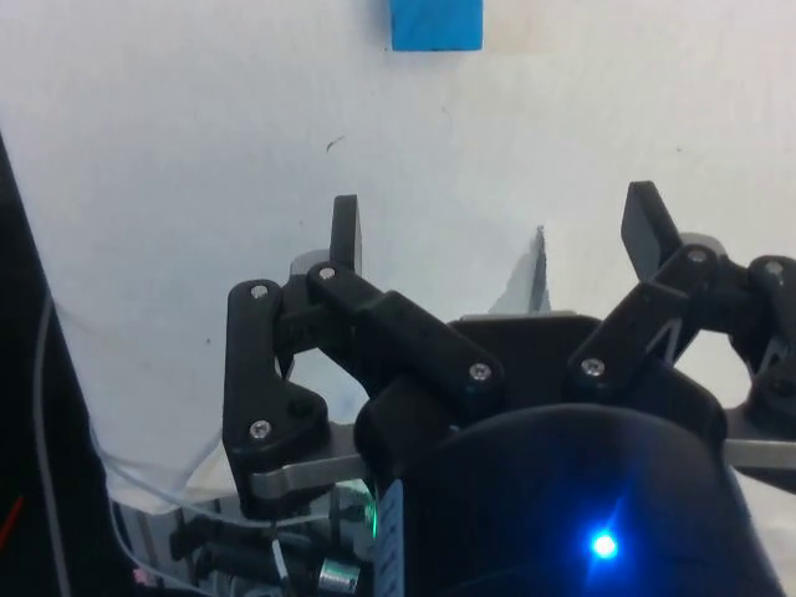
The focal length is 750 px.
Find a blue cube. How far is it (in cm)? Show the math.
Pixel: (427, 25)
Opposite edges: (391, 25), (481, 25)
Apparent span = 481 - 391 = 90 px
Actual span ≈ 4.8 cm
Depth = focal length · actual span / apparent span = 750 · 4.8 / 90 = 40.0 cm
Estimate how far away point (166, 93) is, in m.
0.49
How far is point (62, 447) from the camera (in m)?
1.04
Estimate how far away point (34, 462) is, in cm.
104.1
